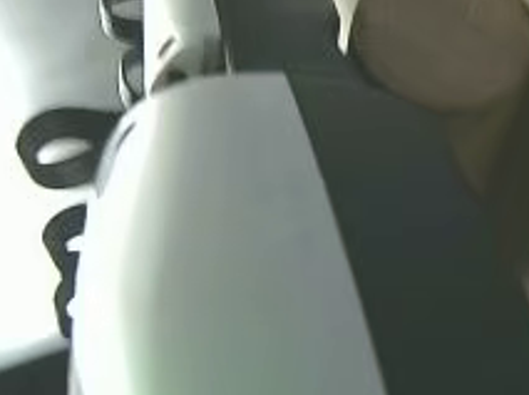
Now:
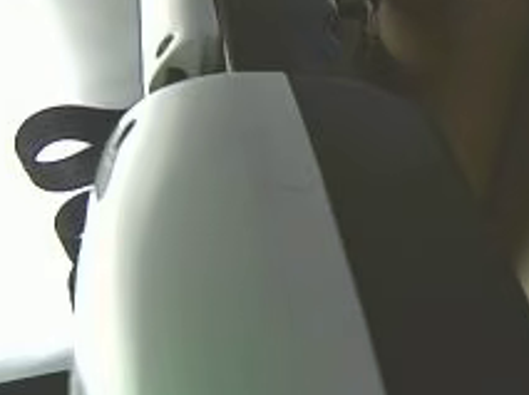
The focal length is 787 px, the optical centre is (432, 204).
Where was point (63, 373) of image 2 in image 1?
[60, 353]
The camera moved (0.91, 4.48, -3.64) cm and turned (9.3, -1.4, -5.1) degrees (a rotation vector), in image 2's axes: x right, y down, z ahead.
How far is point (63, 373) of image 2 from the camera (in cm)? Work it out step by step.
Same point in image 1: (60, 353)
Lens distortion: small
Corrected for the turn = (60, 353) rotated by (-9.3, 1.4, 5.1) degrees = (51, 453)
Parallax in y = 453 - 373 = 80 px
Pixels from centre = 453 - 204 = 249 px
Depth = (focal length * move down - pixels from centre * move ahead) / parallax = (787 * 4.48 - 249 * (-3.64)) / 80 = (3525.76 - (-906.36)) / 80 = 4432.12 / 80 = 55.4 cm
